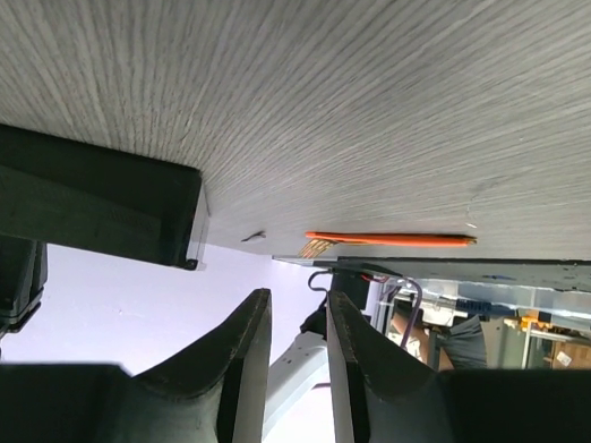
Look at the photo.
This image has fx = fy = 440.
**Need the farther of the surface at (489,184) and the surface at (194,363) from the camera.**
surface at (489,184)

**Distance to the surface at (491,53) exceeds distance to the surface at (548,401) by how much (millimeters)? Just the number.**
53

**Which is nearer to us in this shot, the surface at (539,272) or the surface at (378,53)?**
surface at (378,53)

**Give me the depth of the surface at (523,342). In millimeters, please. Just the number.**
4250

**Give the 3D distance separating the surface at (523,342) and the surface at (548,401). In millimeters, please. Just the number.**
4916

